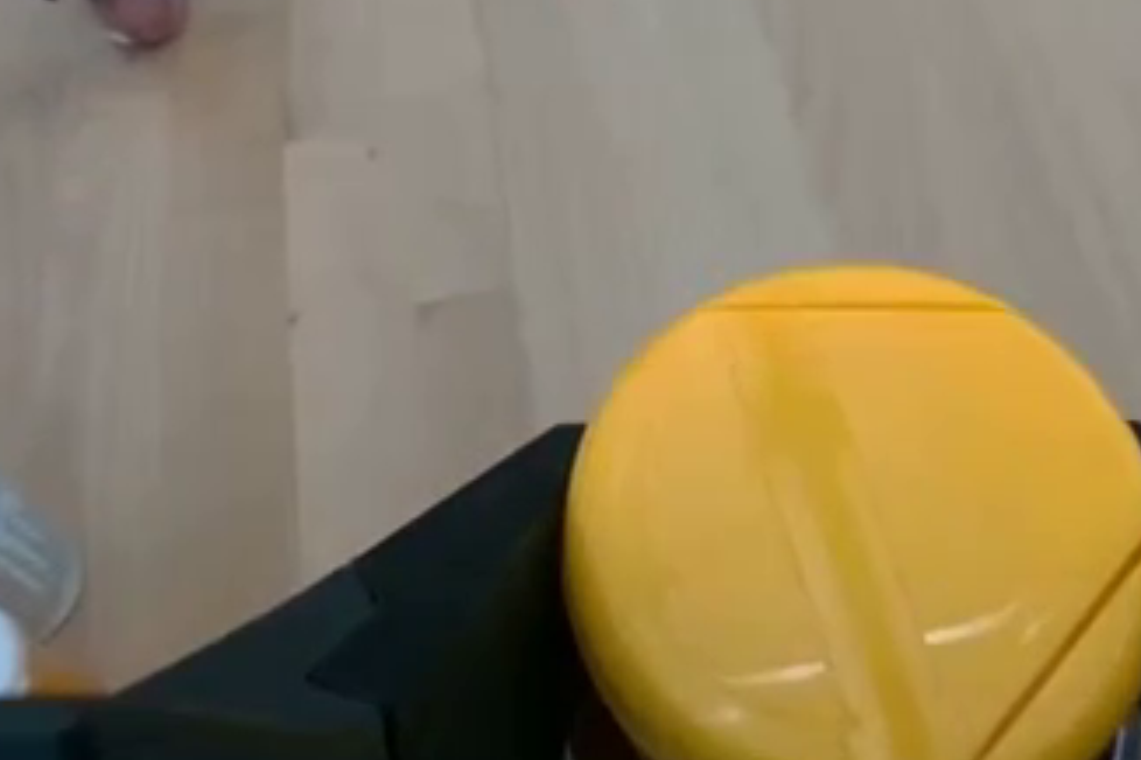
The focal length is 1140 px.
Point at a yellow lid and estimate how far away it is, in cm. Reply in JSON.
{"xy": [859, 534], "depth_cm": 8.3}
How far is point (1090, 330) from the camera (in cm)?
25.1
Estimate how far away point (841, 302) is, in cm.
9.8
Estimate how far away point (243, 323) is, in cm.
42.6
